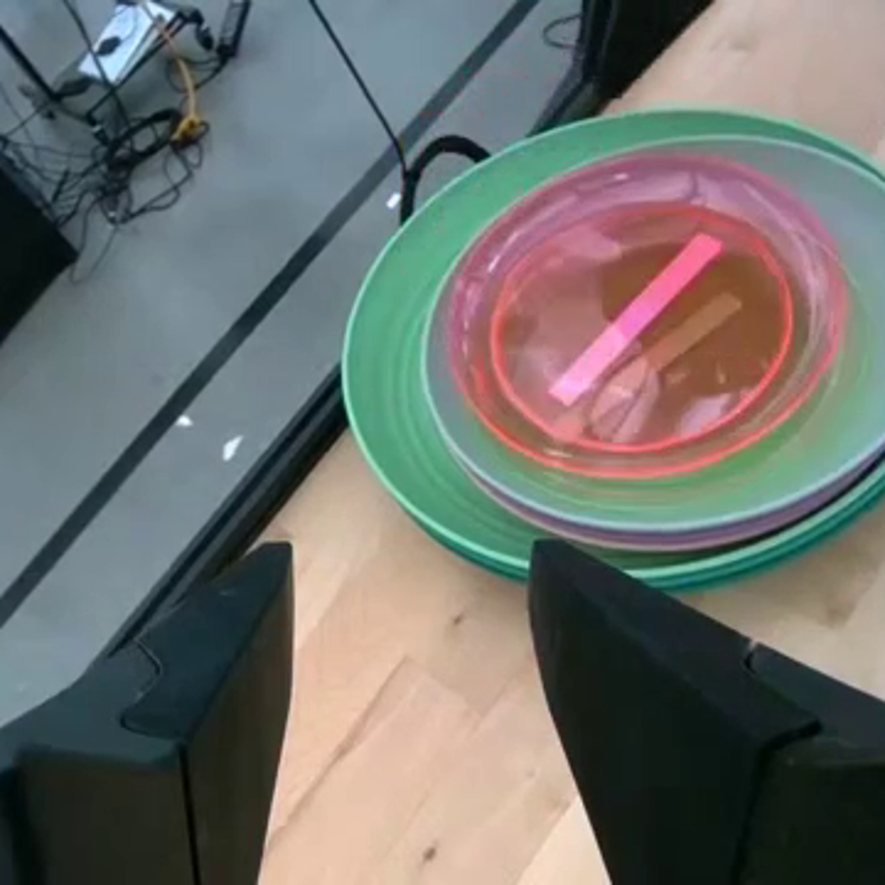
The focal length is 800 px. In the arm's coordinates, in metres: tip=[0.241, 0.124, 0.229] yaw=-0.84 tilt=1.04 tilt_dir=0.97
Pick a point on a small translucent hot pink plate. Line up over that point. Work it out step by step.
Small translucent hot pink plate: pixel (647, 333)
Spot straight below the gripper: (611, 872)
Error right in the image ≈ 0.062 m
Error up in the image ≈ 0.196 m
Image right, in the arm's axes = (cos(yaw), sin(yaw)) = (cos(-0.84), sin(-0.84)) = (0.667, -0.745)
Image up, in the arm's axes = (-sin(yaw), cos(yaw)) = (0.745, 0.667)
Move = error right * image right + error up * image up = 0.062 * (0.667, -0.745) + 0.196 * (0.745, 0.667) = (0.187, 0.085) m
Goal = tip + move = (0.241, 0.124) + (0.187, 0.085) = (0.428, 0.209) m
Distance to move = sqrt(0.187^2 + 0.085^2) = 0.205 m
Lined up before moving (within 0.02 m)? 0.205 >= 0.02, so no
